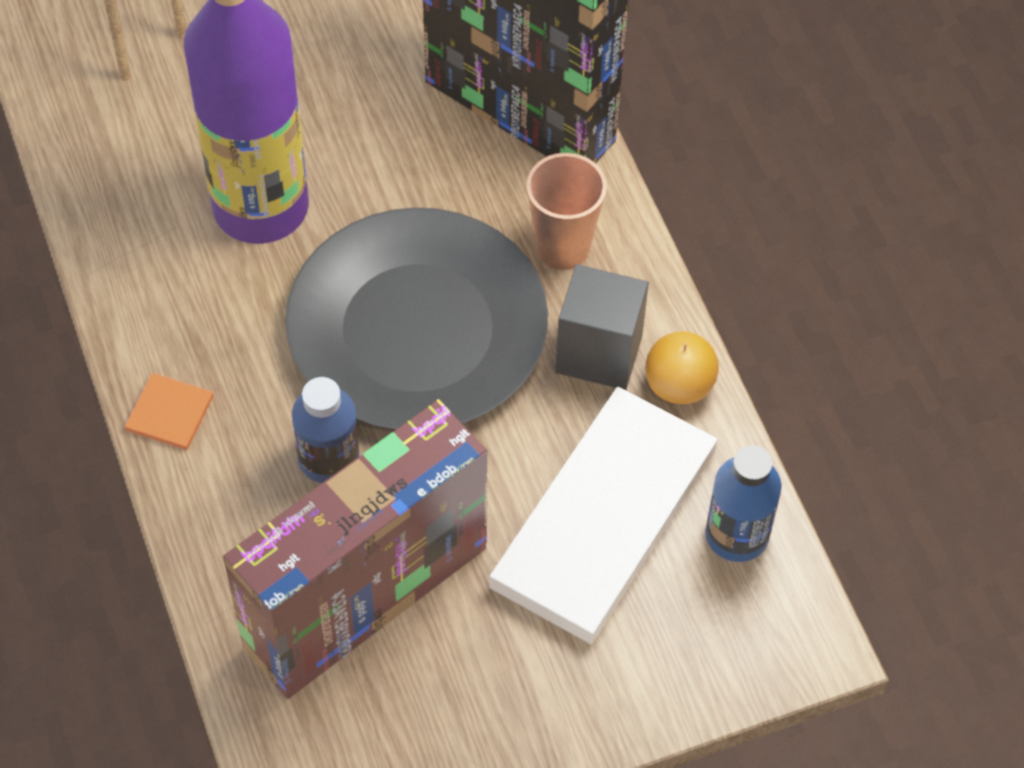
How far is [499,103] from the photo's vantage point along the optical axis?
209.1 cm

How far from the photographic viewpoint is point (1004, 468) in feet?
9.36

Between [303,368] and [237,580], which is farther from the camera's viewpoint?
[303,368]

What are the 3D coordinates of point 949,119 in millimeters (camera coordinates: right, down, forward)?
(596, -361, 3123)

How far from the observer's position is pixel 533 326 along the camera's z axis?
6.539ft

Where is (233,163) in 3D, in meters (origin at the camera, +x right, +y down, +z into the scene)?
(-0.237, -0.188, 1.951)

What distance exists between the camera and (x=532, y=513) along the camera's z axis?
189.6 centimetres

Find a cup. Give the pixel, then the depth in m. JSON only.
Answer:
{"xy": [565, 208], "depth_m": 2.045}

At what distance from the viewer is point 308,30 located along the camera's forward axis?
217.8cm

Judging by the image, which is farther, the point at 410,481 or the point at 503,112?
the point at 503,112

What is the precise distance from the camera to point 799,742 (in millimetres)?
2665

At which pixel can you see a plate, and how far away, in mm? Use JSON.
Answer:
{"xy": [418, 315], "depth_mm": 2014}

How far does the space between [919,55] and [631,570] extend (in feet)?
4.97

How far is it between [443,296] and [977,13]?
4.787 ft

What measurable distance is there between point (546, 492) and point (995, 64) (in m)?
1.52

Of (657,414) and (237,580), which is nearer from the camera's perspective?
(237,580)

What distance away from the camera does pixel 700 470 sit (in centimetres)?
193.2

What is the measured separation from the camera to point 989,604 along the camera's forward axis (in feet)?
9.05

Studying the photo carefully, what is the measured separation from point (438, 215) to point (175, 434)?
310mm
